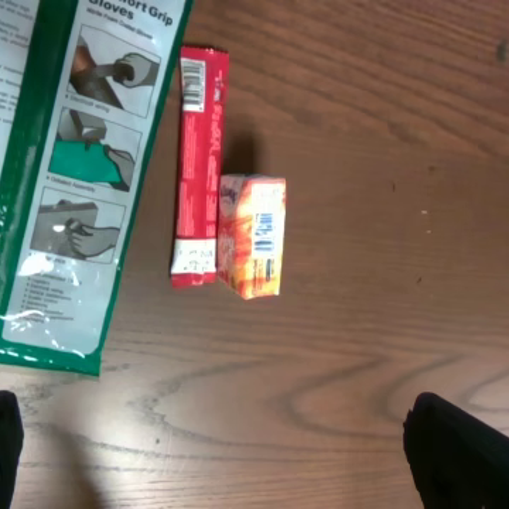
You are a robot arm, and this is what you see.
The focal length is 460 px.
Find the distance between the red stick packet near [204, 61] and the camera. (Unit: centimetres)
It's roughly 29.3 centimetres from the lens.
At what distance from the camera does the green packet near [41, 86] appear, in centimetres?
26.0 centimetres.
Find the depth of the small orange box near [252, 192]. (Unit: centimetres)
Estimated at 27.2 centimetres.
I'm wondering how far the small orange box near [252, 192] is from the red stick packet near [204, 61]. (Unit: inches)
Somewhere around 3.7 inches.
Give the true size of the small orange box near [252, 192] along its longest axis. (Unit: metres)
It comes to about 0.075 metres.
